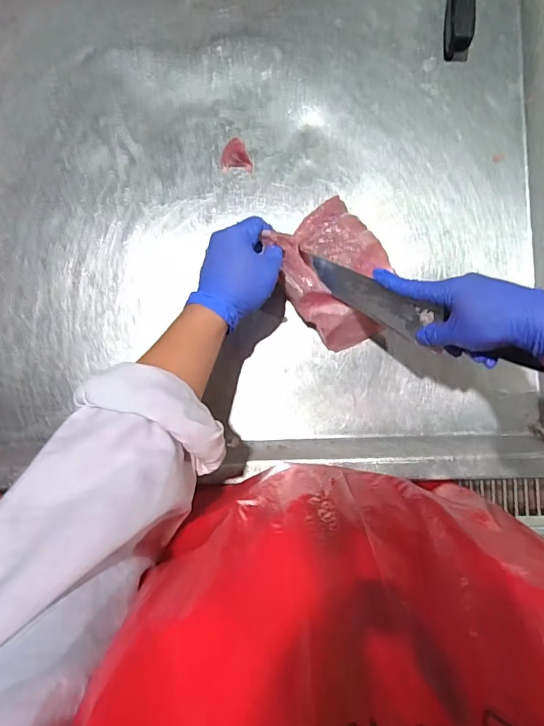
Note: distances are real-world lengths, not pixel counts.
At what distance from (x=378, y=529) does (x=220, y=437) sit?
0.490ft

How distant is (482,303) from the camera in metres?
0.407

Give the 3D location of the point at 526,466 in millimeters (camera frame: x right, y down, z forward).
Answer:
(292, 119, 529)

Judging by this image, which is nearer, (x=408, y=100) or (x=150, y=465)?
(x=150, y=465)

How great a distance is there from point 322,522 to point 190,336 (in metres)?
0.201

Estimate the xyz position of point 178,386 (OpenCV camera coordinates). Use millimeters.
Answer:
(-78, 19, 382)

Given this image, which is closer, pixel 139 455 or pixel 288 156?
pixel 139 455

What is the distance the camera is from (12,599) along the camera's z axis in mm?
241

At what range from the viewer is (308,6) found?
0.591 m

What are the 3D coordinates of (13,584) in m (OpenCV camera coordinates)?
(-0.139, 0.119, 0.248)

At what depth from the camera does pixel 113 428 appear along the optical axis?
1.137 ft

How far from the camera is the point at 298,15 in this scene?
59.2 cm

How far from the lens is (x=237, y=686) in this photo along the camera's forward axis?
192 mm

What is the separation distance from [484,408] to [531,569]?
1.029 feet

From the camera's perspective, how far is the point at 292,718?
18.1cm

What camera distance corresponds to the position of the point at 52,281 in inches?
23.39

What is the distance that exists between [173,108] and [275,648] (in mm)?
616

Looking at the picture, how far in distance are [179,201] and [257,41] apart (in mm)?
231

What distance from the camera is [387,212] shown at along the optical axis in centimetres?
58.0

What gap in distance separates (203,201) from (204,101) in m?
0.130

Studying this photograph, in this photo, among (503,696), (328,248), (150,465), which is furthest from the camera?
(328,248)

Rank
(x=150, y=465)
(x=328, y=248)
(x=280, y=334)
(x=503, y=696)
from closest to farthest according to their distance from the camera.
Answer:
(x=503, y=696)
(x=150, y=465)
(x=328, y=248)
(x=280, y=334)

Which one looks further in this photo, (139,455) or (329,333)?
(329,333)
